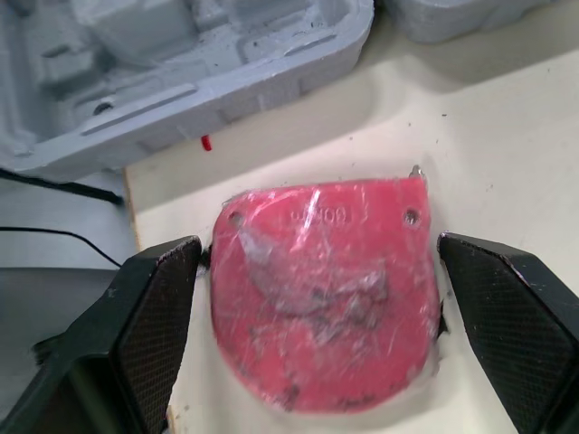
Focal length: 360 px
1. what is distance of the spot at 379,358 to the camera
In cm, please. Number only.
8.1
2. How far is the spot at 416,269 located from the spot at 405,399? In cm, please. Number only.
3.6
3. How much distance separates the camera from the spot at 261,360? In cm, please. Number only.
8.3
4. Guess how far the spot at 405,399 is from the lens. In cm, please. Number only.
9.3
